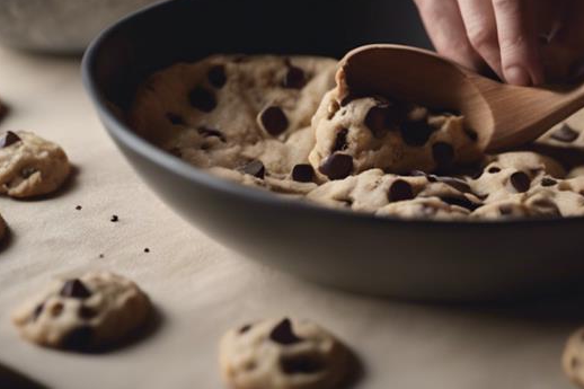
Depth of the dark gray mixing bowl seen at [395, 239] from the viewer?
57.7 cm
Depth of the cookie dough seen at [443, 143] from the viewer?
70.3 cm
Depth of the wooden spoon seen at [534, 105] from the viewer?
71.4 cm
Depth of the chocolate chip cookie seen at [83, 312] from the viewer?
60.5 cm
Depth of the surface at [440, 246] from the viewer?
57.8 cm
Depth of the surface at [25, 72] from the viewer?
82.0 cm
